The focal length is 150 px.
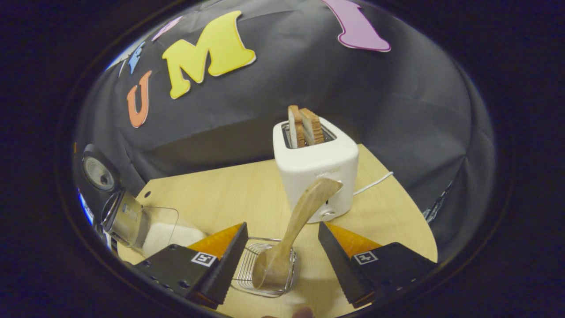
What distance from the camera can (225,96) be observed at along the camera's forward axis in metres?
0.329

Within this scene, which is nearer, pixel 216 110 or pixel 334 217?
pixel 334 217

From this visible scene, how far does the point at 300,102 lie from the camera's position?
0.318 meters

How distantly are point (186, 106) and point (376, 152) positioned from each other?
0.655m

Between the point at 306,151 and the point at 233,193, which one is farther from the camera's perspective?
the point at 233,193

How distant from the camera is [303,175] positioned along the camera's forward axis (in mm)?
183

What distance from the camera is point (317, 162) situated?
0.173 m

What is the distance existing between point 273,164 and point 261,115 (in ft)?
0.623

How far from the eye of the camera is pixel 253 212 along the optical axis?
323 millimetres

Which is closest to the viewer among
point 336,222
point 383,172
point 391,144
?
point 336,222

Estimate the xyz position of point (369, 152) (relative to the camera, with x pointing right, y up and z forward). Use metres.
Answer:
(0.281, 0.071, 0.387)

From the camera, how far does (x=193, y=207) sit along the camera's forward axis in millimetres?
378

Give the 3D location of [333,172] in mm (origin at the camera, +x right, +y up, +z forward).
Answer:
(71, 1, 182)

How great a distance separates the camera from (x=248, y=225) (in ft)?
0.963

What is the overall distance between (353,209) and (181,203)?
512mm

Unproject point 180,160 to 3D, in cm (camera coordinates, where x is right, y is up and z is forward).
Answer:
(-44.3, 6.2, 54.1)

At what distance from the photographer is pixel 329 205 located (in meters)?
0.218

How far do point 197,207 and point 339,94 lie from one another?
1.726 feet

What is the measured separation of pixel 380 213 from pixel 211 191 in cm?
46.7

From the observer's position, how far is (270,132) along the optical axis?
0.405 meters

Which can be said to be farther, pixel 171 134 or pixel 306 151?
pixel 171 134

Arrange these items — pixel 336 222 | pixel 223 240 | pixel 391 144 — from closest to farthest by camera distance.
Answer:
1. pixel 223 240
2. pixel 336 222
3. pixel 391 144

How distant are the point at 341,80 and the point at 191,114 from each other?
1.489 feet
